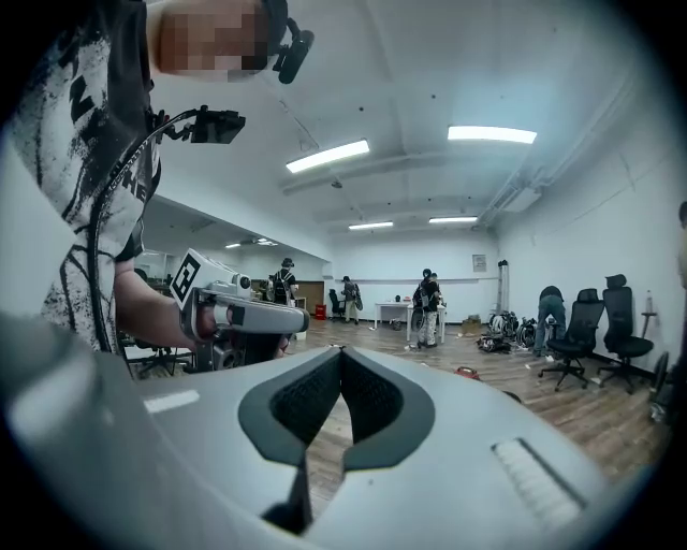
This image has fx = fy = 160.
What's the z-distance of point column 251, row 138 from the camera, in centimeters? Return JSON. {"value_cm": 217.0}
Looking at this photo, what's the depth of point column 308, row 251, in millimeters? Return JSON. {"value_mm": 4516}
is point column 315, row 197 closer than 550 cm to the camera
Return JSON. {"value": true}
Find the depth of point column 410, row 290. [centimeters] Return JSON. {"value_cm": 496.1}
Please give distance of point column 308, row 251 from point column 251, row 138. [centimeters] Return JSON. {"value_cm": 303.7}
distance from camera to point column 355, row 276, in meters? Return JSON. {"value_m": 5.613}
